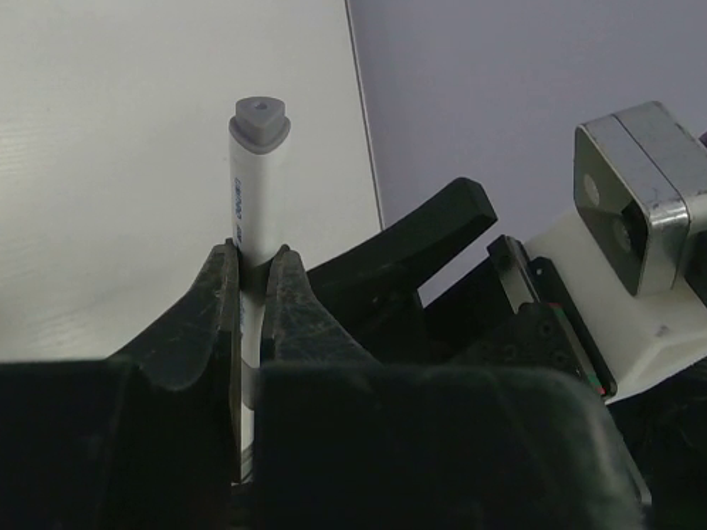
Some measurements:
The span of the grey cap @ 259,125 from edge to edge is 0.012 m.
From the viewpoint of this photo, the grey cap @ 259,125 is 0.108 m away.
